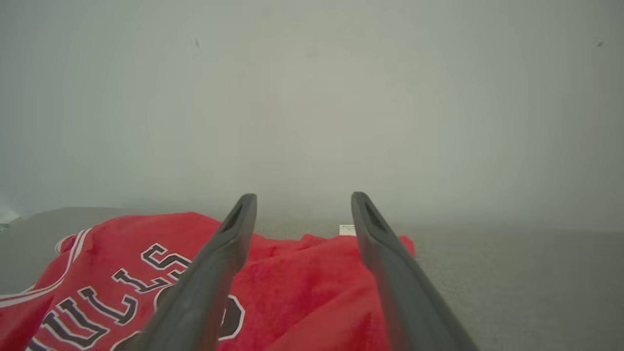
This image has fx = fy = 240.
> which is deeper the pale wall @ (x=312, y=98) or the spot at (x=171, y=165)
the spot at (x=171, y=165)
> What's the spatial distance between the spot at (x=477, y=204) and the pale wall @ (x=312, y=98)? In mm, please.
344 mm
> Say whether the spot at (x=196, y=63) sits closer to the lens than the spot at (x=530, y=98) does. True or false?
false
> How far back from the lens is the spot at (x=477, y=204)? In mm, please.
422 mm
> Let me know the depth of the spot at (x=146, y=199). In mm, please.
604 mm
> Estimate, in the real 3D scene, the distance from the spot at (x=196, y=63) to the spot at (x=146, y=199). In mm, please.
385 mm
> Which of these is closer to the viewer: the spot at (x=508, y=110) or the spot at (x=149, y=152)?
the spot at (x=508, y=110)
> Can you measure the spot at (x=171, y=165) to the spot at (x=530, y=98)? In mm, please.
665 mm
